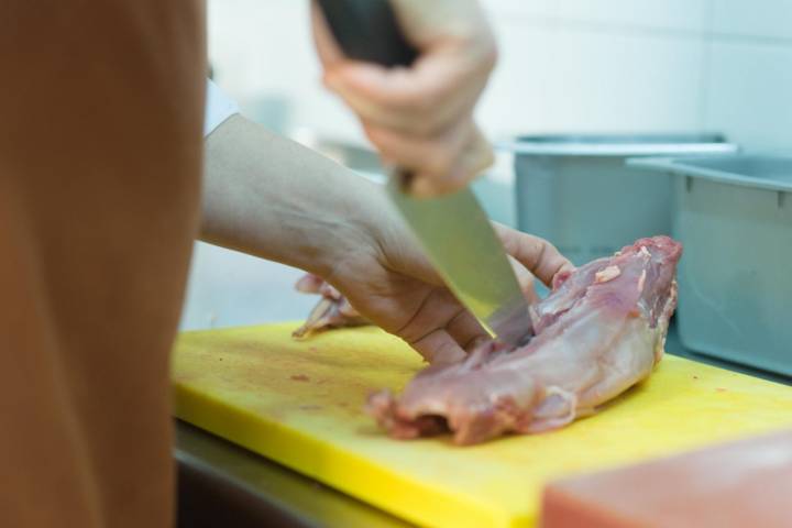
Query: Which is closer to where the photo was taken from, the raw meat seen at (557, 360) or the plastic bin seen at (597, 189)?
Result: the raw meat
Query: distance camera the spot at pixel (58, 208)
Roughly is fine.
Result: around 109cm
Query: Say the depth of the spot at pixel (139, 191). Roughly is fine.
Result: around 111cm
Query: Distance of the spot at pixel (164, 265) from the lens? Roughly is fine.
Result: around 112cm
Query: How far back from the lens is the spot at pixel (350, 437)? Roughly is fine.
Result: around 125cm
